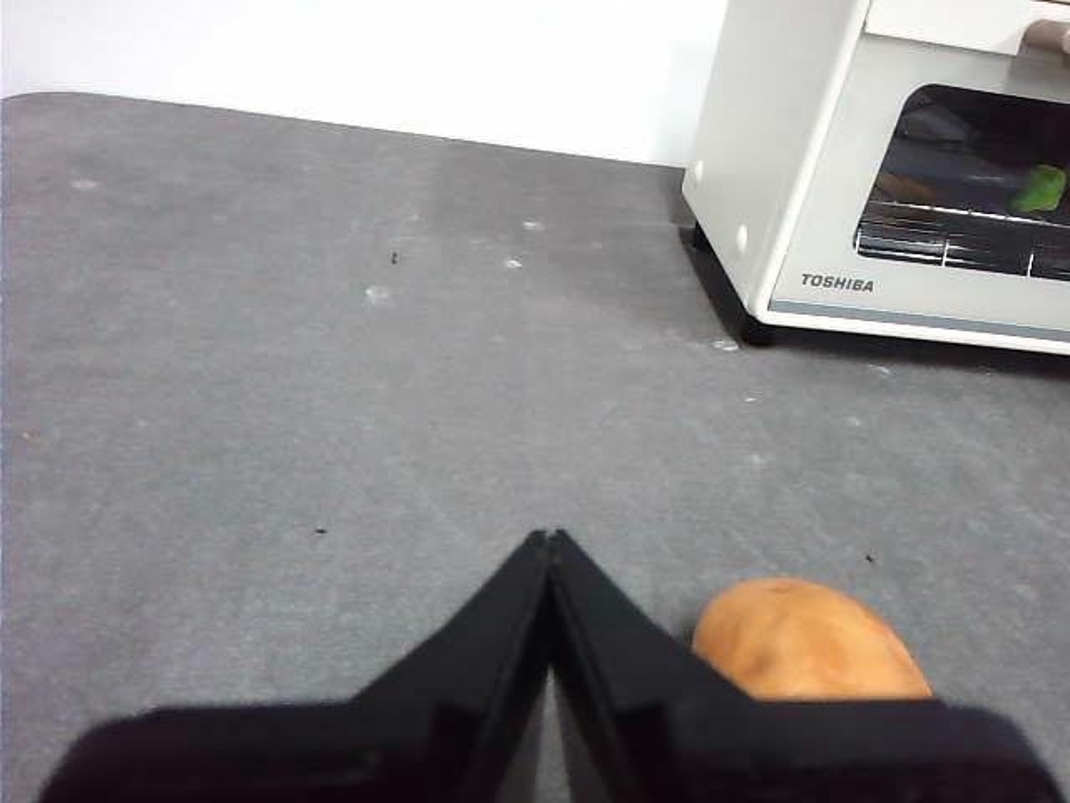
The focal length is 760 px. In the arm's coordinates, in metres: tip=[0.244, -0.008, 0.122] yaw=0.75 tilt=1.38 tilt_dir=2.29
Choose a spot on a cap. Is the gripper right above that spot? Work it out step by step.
Cap: at (1040, 186)
Where the gripper would land: below the image
Offset right in the image: about 0.250 m
Offset up in the image: about 0.298 m
Image right, in the arm's axes = (cos(yaw), sin(yaw)) = (cos(0.75), sin(0.75)) = (0.732, 0.682)
Image up, in the arm's axes = (-sin(yaw), cos(yaw)) = (-0.682, 0.732)
Move = offset right * image right + offset up * image up = 0.250 * (0.732, 0.682) + 0.298 * (-0.682, 0.732) = (-0.020, 0.389) m
Goal = tip + move = (0.244, -0.008) + (-0.020, 0.389) = (0.224, 0.381) m
Length of the move = sqrt((-0.020)^2 + 0.389^2) = 0.390 m
Lined up (within 0.02 m)? 0.390 >= 0.02, so no
